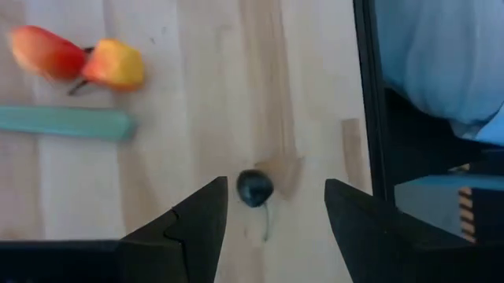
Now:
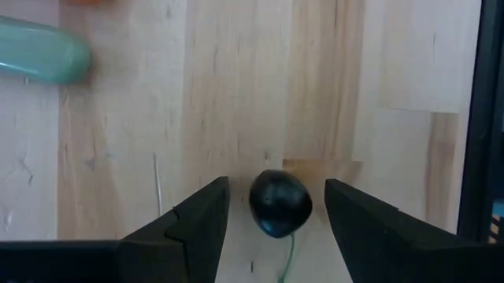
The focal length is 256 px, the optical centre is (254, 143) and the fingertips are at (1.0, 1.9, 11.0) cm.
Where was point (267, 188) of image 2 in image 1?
[245, 180]
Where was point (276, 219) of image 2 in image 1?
[252, 197]
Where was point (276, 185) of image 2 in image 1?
[250, 178]
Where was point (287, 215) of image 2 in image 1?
[259, 194]
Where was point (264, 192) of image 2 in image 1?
[244, 181]
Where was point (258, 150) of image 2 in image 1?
[238, 159]
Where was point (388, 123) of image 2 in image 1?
[315, 131]
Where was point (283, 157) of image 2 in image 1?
[254, 162]
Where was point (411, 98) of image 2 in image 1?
[326, 113]
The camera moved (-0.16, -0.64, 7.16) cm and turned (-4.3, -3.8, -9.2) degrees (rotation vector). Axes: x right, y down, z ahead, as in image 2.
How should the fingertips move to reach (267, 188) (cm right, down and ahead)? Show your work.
Same point in image 1: (245, 180)
Lens distortion: small
With the camera's turn undone = (245, 180) rotated by (4.3, 3.8, 9.2) degrees = (258, 160)
Disparity in y = 160 - 188 = -28 px
Pixels from centre = 160 - 143 = 17 px
Depth = (focal length * move down - pixels from centre * move ahead) / disparity = (256 * (-0.64) - 17 * 7.16) / (-28) = (-163.84 - 121.72) / (-28) = -285.56 / (-28) = 10.2 cm
Right of the camera = (x - centre x) * depth / focal length = (267 - 254) * 10.2 / 256 = 0.5 cm
Down from the camera = (y - centre y) * depth / focal length = (188 - 143) * 10.2 / 256 = 1.8 cm
Offset = (right, down, depth) - fingertips = (0.5, 1.8, 10.2) - (1.0, 1.9, 11.0) = (-0.5, -0.1, -0.8) cm
Is that point where the fingertips would close? yes
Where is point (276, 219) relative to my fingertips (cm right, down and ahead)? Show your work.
Same point in image 1: (252, 197)
Lens distortion: small
With the camera's turn undone = (252, 197) rotated by (4.3, 3.8, 9.2) degrees = (262, 178)
Disparity in y = 178 - 219 = -41 px
Pixels from centre = 178 - 143 = 35 px
Depth = (focal length * move down - pixels from centre * move ahead) / disparity = (256 * (-0.64) - 35 * 7.16) / (-41) = (-163.84 - 250.6) / (-41) = -414.44 / (-41) = 10.1 cm
Right of the camera = (x - centre x) * depth / focal length = (276 - 254) * 10.1 / 256 = 0.9 cm
Down from the camera = (y - centre y) * depth / focal length = (219 - 143) * 10.1 / 256 = 3.0 cm
Offset = (right, down, depth) - fingertips = (0.9, 3.0, 10.1) - (1.0, 1.9, 11.0) = (-0.1, 1.1, -0.9) cm
Is that point where the fingertips would close? yes
